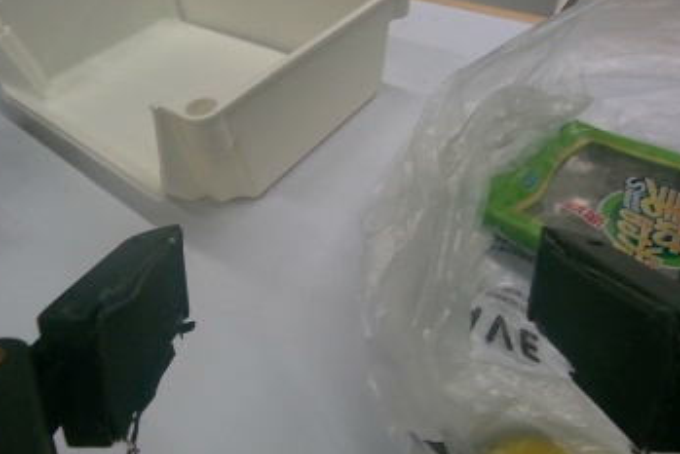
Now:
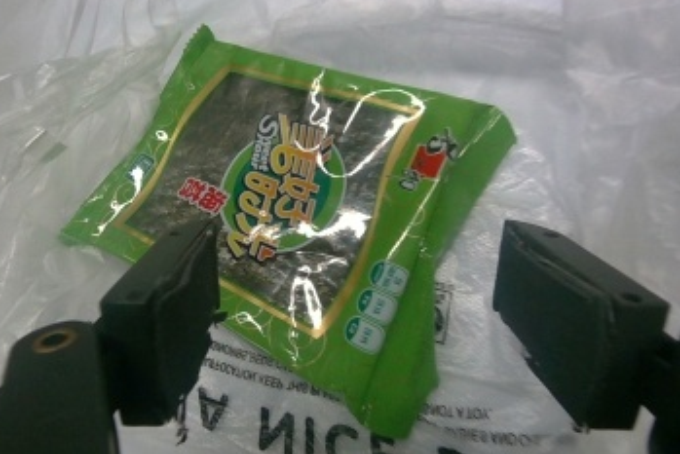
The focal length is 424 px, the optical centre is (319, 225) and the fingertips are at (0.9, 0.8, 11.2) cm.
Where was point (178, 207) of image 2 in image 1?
[565, 214]
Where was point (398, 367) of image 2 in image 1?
out of view
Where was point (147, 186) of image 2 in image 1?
[536, 193]
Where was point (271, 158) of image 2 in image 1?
[642, 205]
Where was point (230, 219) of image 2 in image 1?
[612, 234]
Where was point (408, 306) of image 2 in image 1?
out of view
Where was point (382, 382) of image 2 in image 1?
out of view
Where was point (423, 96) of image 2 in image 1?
out of view
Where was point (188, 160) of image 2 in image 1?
[566, 188]
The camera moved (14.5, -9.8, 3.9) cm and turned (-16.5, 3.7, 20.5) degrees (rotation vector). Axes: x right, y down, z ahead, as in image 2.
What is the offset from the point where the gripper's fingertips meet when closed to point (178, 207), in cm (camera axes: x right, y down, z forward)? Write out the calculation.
In image 1: (565, 214)
Lens distortion: small
Without the rotation = (565, 214) rotated by (16.5, -3.7, -20.5) degrees = (506, 5)
Parallax in x = 506 - 178 = 328 px
Pixels from centre = 506 - 319 = 187 px
Depth = (focal length · move right - pixels from centre · move ahead) / parallax = (424 · 14.5 - 187 · 3.9) / 328 = (6148 - 729.3) / 328 = 5418.7 / 328 = 16.5 cm
Right of the camera = (x - centre x) · depth / focal length = (178 - 319) · 16.5 / 424 = -5.5 cm
Down from the camera = (y - centre y) · depth / focal length = (207 - 225) · 16.5 / 424 = -0.7 cm
From the fingertips = (right, down, depth) - fingertips = (-5.5, -0.7, 16.5) - (0.9, 0.8, 11.2) = (-6.4, -1.5, 5.3) cm
Would the fingertips close on that exact spot? no
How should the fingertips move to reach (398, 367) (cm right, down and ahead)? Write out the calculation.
In image 1: out of view, so can't triangulate
Depth ≈ 12.9 cm
Right of the camera = (x - centre x) · depth / focal length = (398 - 319) · 12.9 / 424 = 2.4 cm
Down from the camera = (y - centre y) · depth / focal length = (367 - 225) · 12.9 / 424 = 4.3 cm
From the fingertips = (right, down, depth) - fingertips = (2.4, 4.3, 12.9) - (0.9, 0.8, 11.2) = (1.5, 3.5, 1.7) cm
Would the fingertips close on that exact spot? no
